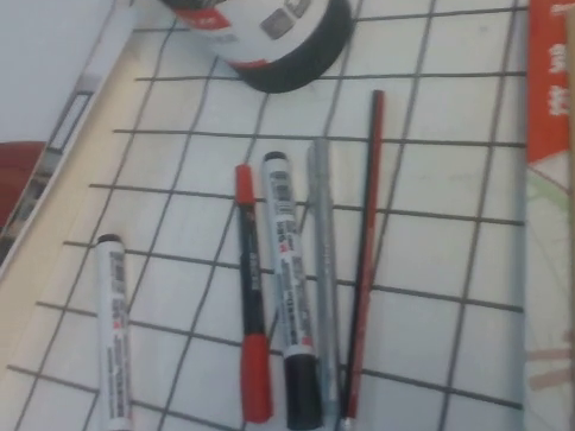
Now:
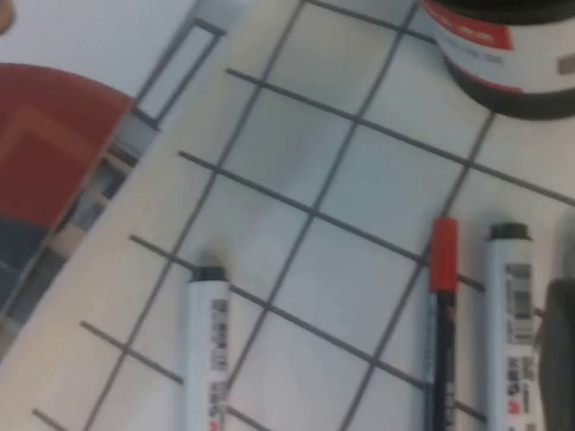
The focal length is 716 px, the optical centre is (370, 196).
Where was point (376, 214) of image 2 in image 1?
[207, 180]
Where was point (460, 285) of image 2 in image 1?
[257, 203]
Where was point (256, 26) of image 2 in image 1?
[129, 100]
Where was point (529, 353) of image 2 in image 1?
[290, 219]
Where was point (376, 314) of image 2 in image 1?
[211, 235]
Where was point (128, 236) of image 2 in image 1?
[61, 243]
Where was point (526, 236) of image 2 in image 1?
[284, 158]
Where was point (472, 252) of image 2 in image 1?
[261, 182]
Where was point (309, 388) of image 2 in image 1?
[177, 291]
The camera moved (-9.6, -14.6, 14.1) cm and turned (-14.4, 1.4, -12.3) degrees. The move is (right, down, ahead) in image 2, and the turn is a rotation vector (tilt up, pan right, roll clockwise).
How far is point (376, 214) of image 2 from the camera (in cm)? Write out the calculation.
Match in image 1: (207, 180)
Lens distortion: small
Without the rotation = (207, 180) rotated by (14.4, -1.4, 12.3) degrees = (208, -43)
Shift in y = -43 - 214 = -257 px
Pixels from centre = -43 - 196 = -239 px
Depth = (focal length * move down - pixels from centre * move ahead) / shift = (716 * (-14.6) - (-239) * 14.1) / (-257) = (-10453.6 - (-3369.9)) / (-257) = -7083.7 / (-257) = 27.6 cm
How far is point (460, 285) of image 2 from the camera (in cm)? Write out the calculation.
Match in image 1: (257, 203)
Lens distortion: small
Without the rotation = (257, 203) rotated by (14.4, -1.4, 12.3) degrees = (256, -7)
Shift in y = -7 - 285 = -292 px
Pixels from centre = -7 - 196 = -203 px
Depth = (focal length * move down - pixels from centre * move ahead) / shift = (716 * (-14.6) - (-203) * 14.1) / (-292) = (-10453.6 - (-2862.3)) / (-292) = -7591.3 / (-292) = 26.0 cm
